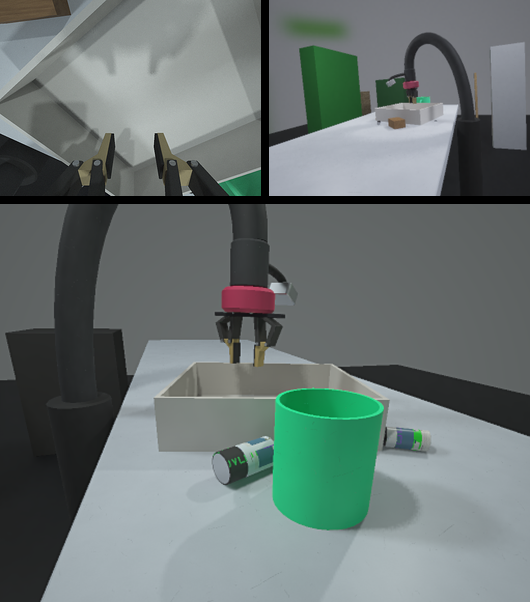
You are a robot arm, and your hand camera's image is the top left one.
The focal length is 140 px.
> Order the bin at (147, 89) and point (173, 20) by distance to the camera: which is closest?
point (173, 20)
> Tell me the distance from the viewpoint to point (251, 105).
about 206 mm
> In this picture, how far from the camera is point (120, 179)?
about 241 mm
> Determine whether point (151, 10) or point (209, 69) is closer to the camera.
point (151, 10)
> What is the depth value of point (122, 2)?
about 148 mm
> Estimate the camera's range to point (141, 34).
about 163 mm
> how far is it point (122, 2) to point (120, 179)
about 252 mm
